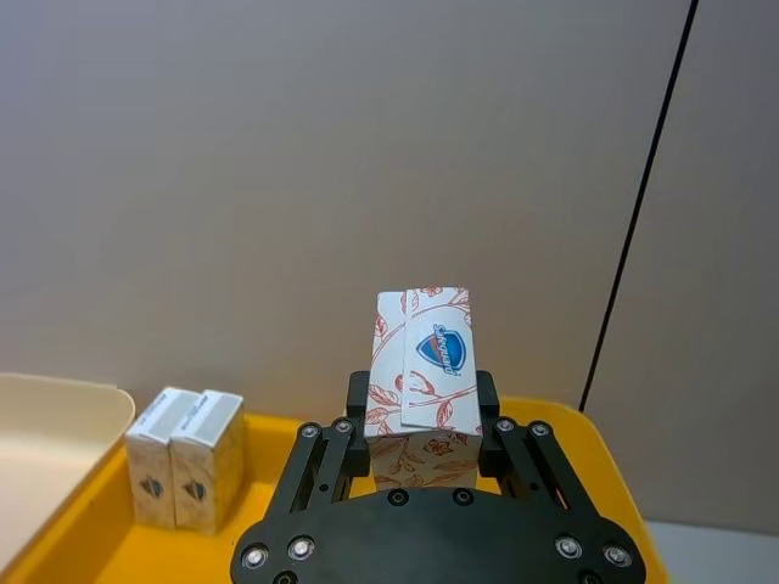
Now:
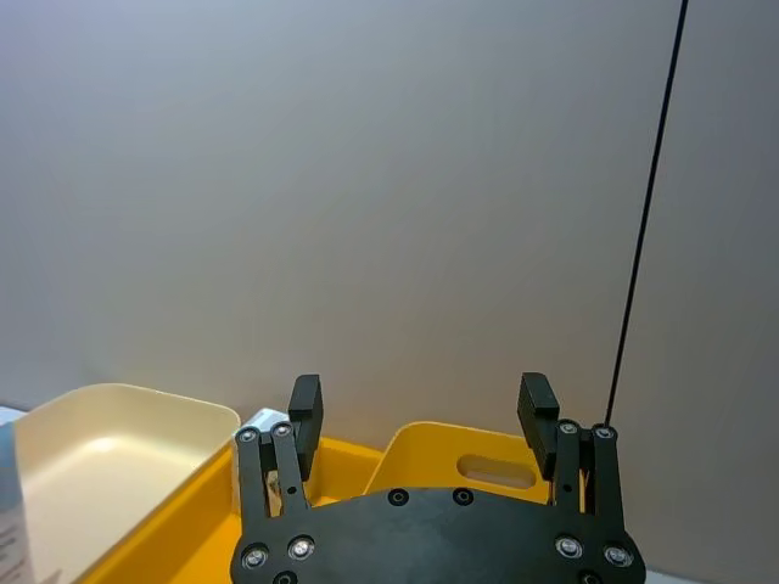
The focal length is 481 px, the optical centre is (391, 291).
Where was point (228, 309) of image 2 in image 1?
[98, 260]
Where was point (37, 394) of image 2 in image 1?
out of view
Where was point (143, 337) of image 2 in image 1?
out of view
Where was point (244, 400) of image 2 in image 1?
[137, 377]
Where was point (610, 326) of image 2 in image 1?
[606, 263]
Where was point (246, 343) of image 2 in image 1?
[131, 305]
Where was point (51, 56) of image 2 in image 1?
out of view
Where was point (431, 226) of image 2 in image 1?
[384, 138]
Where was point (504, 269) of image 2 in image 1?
[481, 194]
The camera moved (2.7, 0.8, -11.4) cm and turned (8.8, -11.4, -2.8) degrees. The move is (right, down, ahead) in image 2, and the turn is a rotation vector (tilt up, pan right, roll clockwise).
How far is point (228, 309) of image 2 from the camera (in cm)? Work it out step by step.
In image 1: (98, 260)
Lens distortion: small
Without the rotation = (98, 260) rotated by (-8.8, 11.4, 2.8) degrees = (216, 323)
Shift in y = 323 - 309 = 14 px
Pixels from centre = 323 - 291 = 32 px
Depth = (focal length * move down - pixels from centre * move ahead) / shift = (481 * 0.8 - 32 * (-11.4)) / 14 = (384.8 - (-364.8)) / 14 = 749.6 / 14 = 53.5 cm
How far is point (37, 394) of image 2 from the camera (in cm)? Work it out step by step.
In image 1: out of view, so can't triangulate
Estimated depth ~ 68.9 cm
